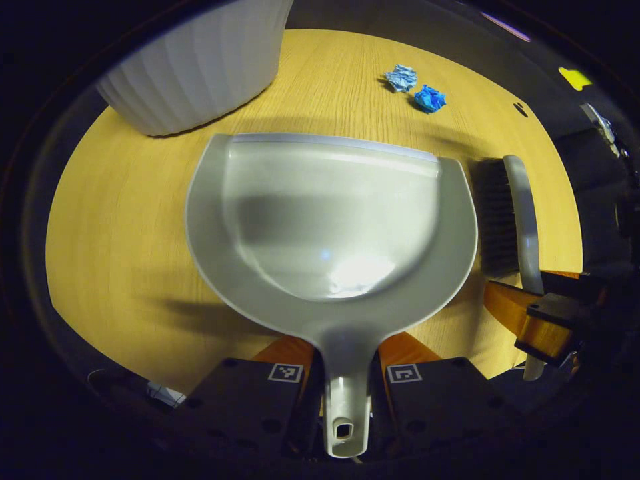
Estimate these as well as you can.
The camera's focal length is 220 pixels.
Of the small grey broom at pixel column 521, row 206 and pixel column 393, row 335, the more distant from the viewpoint is the small grey broom at pixel column 521, row 206.
The estimated depth of the grey dustpan at pixel column 331, row 213 from the camera is 156 mm.
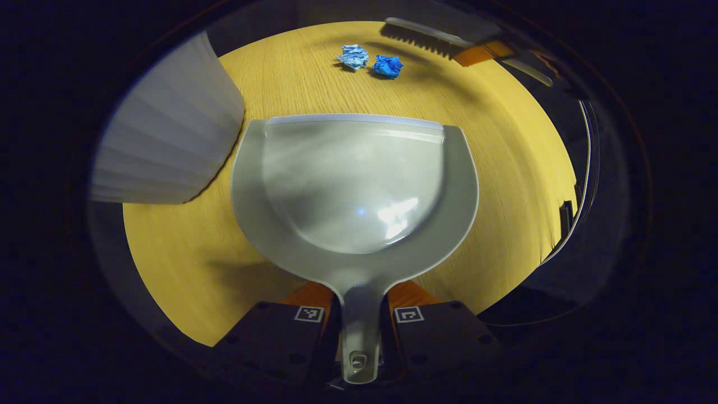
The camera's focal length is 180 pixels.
Of the dustpan at pixel column 353, row 185 and pixel column 443, row 99, the more distant from the viewpoint is pixel column 443, row 99.
The estimated depth of pixel column 295, row 173 from the camera is 150 mm.
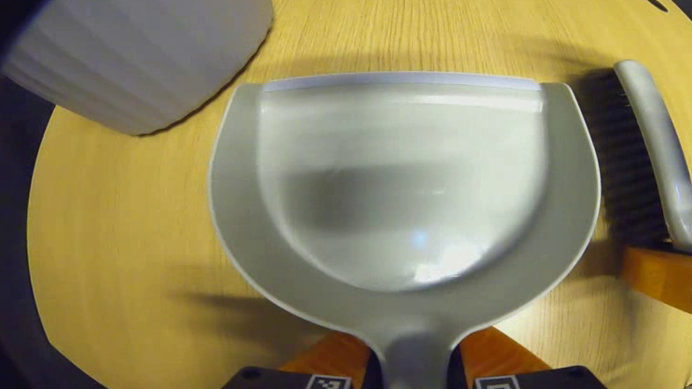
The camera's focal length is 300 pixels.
The estimated depth of pixel column 229, row 296 from the camera is 149 mm.
